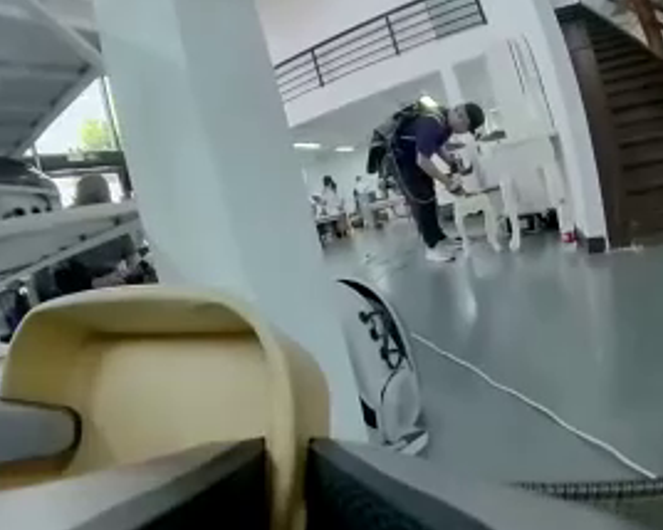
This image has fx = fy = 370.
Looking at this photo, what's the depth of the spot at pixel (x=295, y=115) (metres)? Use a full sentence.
The spot at pixel (x=295, y=115) has a depth from the camera of 6.54 metres.

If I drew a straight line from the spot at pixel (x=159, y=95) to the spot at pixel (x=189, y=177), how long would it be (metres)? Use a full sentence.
The spot at pixel (x=189, y=177) lies at a distance from the spot at pixel (x=159, y=95) of about 0.15 metres.

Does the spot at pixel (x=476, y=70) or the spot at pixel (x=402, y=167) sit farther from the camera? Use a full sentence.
In this photo, of the spot at pixel (x=476, y=70) and the spot at pixel (x=402, y=167), the more distant one is the spot at pixel (x=476, y=70).

